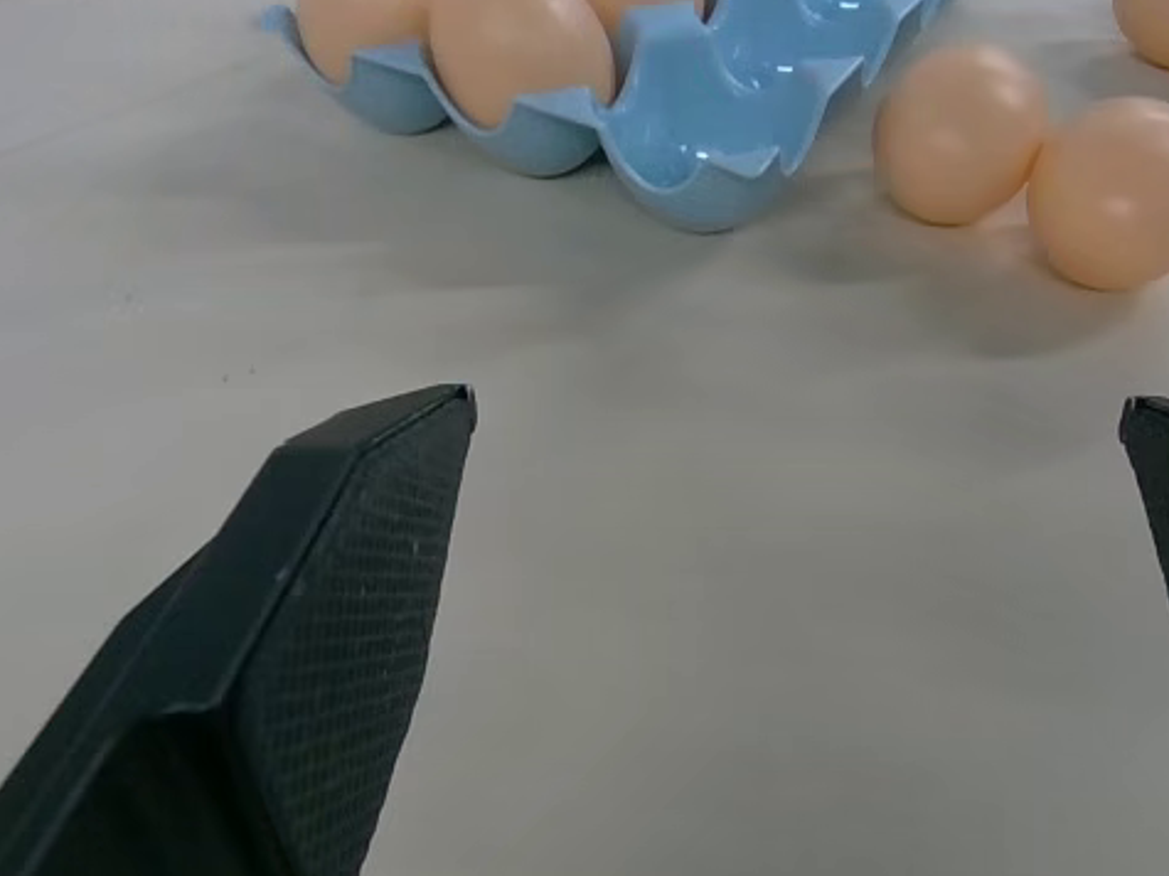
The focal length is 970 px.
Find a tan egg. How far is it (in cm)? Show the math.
Pixel: (1123, 185)
Endpoints: (1125, 99), (1125, 289)
Size in the image = 289 − 99 = 190 px
Actual size ≈ 4.0 cm
Distance = focal length × actual size ÷ size in the image = 970 × 4.0 ÷ 190 = 20.4 cm
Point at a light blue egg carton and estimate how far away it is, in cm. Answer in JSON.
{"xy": [710, 126], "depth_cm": 22.2}
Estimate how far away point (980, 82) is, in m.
0.212
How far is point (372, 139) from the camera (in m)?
0.256
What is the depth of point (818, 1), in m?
0.283
